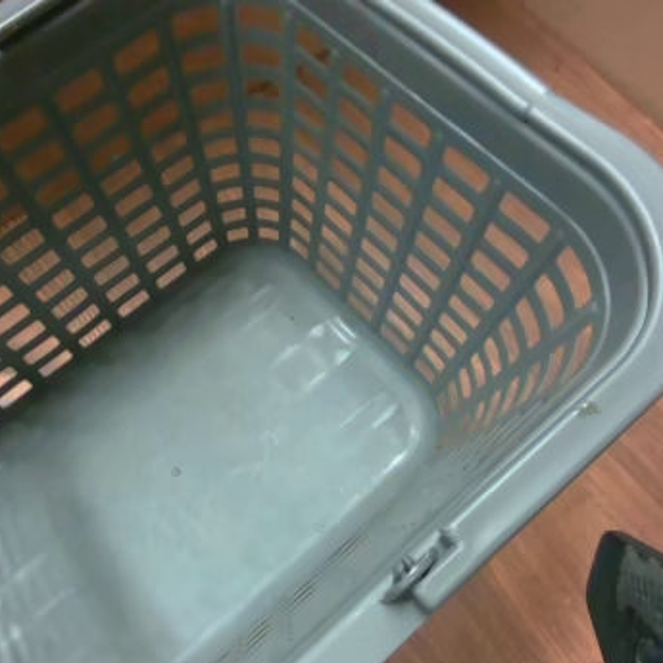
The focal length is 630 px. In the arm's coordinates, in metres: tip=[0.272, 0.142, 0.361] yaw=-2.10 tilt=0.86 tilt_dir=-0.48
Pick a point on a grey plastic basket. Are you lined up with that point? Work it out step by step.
Grey plastic basket: at (208, 304)
Where the gripper would land, going straight down: (301, 601)
Offset right in the picture ≈ -0.073 m
Offset up in the picture ≈ 0.217 m
Picture right, in the arm's axes = (cos(yaw), sin(yaw)) = (cos(-2.10), sin(-2.10)) = (-0.505, -0.863)
Picture up, in the arm's axes = (-sin(yaw), cos(yaw)) = (0.863, -0.505)
Move = offset right · picture right + offset up · picture up = -0.073 · (-0.505, -0.863) + 0.217 · (0.863, -0.505) = (0.224, -0.047) m
Goal = tip + move = (0.272, 0.142) + (0.224, -0.047) = (0.496, 0.095) m
Length of the move = √(0.224² + (-0.047)²) = 0.229 m
Lined up (within 0.02 m)? 0.229 ≥ 0.02, so no
